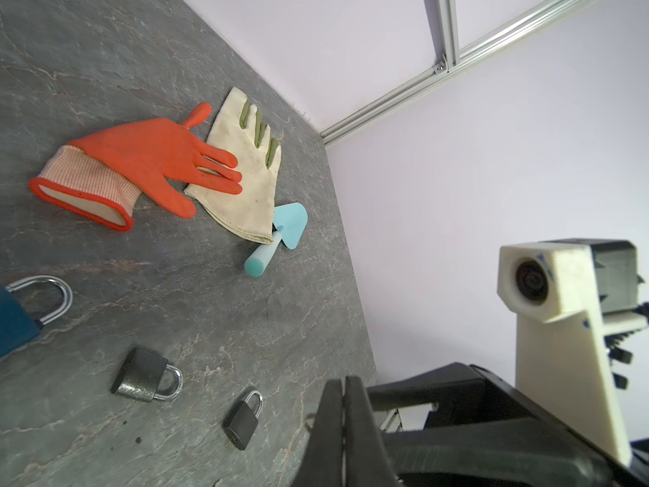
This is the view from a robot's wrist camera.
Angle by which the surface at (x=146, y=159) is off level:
3 degrees
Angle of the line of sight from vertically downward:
64 degrees
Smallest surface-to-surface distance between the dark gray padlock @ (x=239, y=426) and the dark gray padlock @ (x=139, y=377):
3 inches
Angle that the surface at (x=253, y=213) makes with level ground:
19 degrees
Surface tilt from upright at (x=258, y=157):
83 degrees
